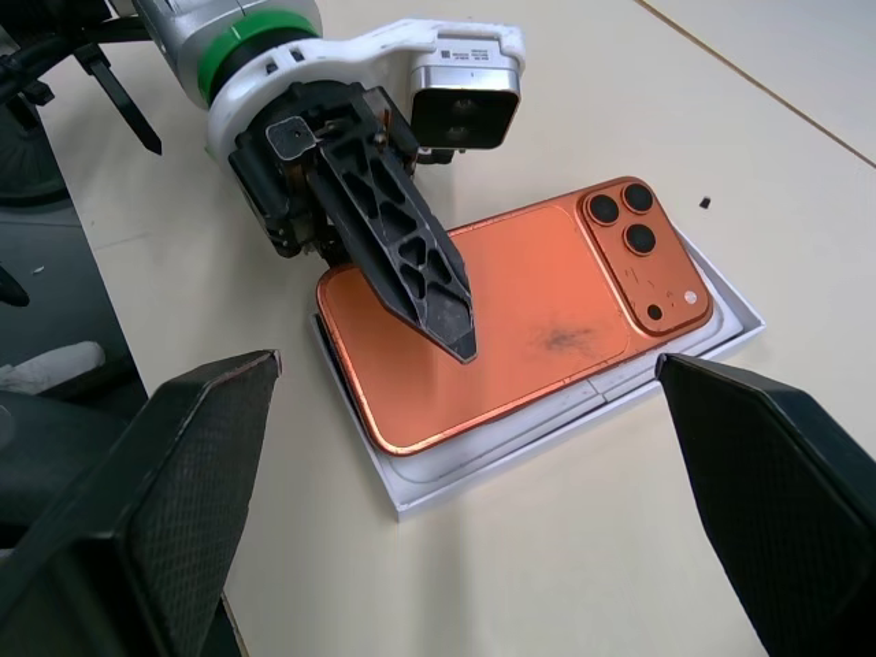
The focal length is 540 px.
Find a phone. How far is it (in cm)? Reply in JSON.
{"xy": [585, 281], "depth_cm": 22.3}
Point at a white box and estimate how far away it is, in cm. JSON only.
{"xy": [420, 479], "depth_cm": 19.6}
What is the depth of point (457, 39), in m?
0.184
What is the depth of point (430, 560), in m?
0.187
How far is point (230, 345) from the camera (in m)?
0.233
